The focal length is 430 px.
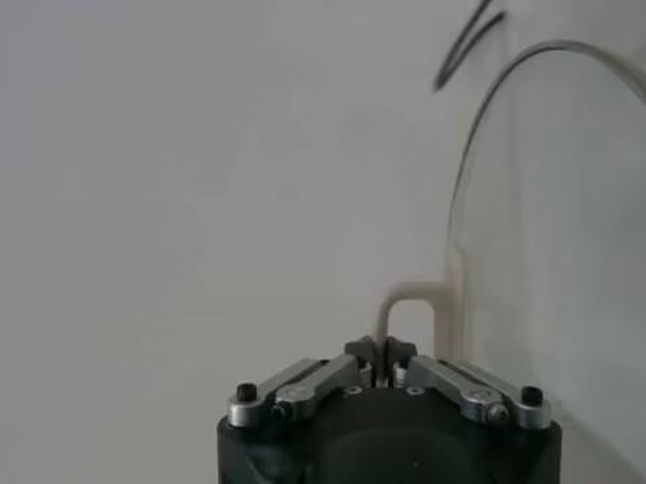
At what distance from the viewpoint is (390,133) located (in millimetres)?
490

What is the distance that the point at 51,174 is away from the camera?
559 mm

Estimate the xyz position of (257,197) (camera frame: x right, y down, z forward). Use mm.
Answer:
(-75, -51, 509)

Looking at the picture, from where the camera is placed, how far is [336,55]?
506mm

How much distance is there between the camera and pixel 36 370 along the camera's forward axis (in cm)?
53.4

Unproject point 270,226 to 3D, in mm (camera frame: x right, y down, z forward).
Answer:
(-60, -17, 504)

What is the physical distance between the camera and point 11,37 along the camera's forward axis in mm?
573

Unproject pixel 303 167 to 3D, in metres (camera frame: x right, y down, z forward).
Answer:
(-0.022, -0.085, 0.503)

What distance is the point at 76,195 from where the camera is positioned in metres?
0.550

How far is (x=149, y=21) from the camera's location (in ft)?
1.815

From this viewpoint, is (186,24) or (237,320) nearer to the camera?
(237,320)

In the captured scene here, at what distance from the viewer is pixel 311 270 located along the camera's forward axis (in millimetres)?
494

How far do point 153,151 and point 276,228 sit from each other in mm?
181

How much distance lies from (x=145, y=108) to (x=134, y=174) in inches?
3.24

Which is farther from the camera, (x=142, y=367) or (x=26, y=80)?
(x=26, y=80)

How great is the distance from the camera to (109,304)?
532 mm

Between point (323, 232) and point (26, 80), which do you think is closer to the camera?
point (323, 232)

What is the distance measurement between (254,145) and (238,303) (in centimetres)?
18.4

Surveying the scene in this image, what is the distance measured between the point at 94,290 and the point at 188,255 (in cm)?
12.6

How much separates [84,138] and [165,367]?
29.8cm

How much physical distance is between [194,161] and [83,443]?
35.5 cm
